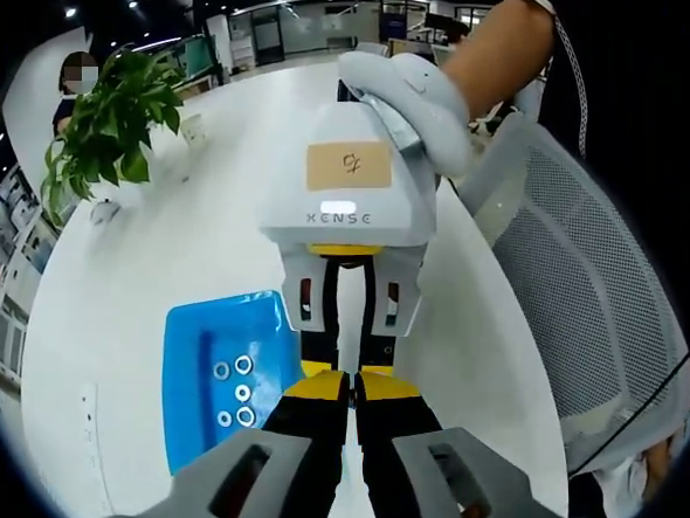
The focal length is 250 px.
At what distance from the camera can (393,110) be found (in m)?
0.074

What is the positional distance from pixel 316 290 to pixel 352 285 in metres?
0.115

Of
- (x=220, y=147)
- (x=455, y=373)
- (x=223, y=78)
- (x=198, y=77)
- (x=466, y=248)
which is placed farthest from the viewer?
(x=223, y=78)

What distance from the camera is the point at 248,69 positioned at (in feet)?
13.892

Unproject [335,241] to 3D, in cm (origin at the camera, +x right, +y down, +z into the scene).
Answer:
(-0.3, -0.6, 7.8)

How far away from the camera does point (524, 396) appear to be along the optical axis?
16.9cm

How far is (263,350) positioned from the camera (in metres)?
0.221

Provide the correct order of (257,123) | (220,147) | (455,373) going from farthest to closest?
(257,123) > (220,147) > (455,373)

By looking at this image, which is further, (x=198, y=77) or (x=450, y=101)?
(x=198, y=77)

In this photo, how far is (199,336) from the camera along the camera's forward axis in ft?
0.731

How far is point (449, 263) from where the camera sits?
27.0cm

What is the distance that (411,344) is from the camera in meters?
0.219

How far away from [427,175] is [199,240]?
0.336 meters

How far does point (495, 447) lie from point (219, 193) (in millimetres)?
516

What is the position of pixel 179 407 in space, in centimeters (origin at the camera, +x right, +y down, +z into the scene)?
(-14.9, 13.2, 15.4)

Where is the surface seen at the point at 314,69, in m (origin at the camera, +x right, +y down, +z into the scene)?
(-0.173, -1.026, 1.042)

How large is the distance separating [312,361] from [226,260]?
0.202m

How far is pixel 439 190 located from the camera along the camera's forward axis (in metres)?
0.349

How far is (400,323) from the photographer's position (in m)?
0.149

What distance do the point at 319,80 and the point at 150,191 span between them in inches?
31.81

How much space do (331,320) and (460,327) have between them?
0.475ft

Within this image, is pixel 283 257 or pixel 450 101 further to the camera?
pixel 283 257

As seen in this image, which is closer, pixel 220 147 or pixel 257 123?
pixel 220 147
